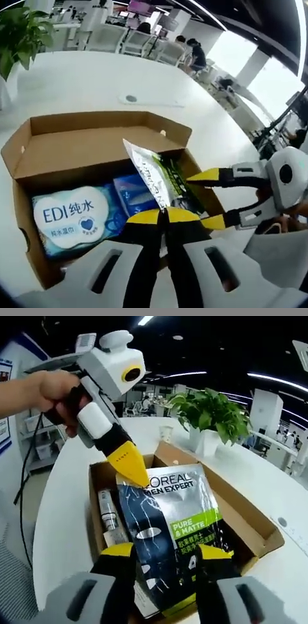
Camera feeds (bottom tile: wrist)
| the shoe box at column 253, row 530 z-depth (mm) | 210 |
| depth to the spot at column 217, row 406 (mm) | 454 |
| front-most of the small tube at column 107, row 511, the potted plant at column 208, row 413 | small tube |
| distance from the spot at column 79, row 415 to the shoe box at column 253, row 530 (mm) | 344 |
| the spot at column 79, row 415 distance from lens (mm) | 99 |
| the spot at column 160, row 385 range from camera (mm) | 5758 |
